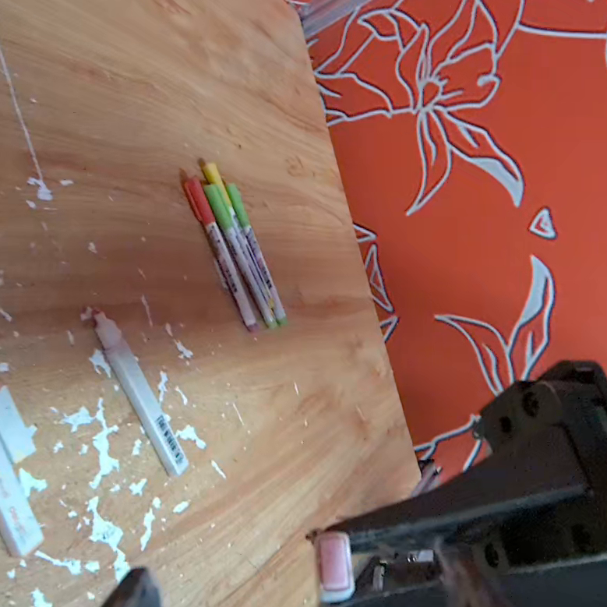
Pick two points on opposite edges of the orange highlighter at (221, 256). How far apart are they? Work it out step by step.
Physical size ≈ 14.1 cm
Edges: (188, 178), (253, 331)
Size in the image = √((253 - 188)² + (331 - 178)²) = 166 px
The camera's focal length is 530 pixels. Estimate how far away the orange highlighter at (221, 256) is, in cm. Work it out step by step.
Distance = focal length · physical size / size in the image = 530 · 14.1 / 166 = 45.0 cm
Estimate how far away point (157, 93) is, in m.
0.462
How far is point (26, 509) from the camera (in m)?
0.262
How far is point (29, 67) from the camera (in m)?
0.347
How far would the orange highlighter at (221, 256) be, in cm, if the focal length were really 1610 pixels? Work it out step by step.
Distance = focal length · physical size / size in the image = 1610 · 14.1 / 166 = 136.8 cm
